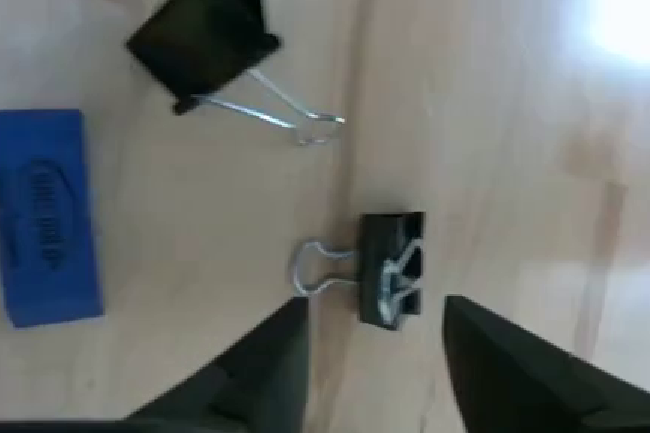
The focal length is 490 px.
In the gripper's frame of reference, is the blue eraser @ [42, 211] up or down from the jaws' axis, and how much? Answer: up by 0.023 m
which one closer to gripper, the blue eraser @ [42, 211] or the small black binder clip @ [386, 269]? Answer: small black binder clip
